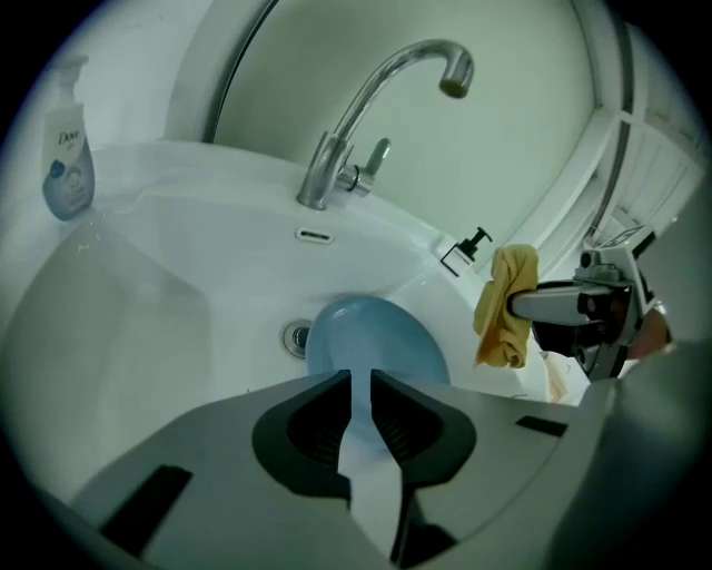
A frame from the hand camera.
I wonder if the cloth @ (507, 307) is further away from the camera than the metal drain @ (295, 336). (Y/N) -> N
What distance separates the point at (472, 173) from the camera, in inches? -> Close to 17.9 inches.
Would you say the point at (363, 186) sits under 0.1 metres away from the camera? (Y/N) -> N
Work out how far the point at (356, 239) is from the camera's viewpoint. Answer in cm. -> About 25.8 centimetres.
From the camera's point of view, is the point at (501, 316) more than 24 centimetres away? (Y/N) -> N
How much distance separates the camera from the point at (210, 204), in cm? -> About 13.9 centimetres from the camera.
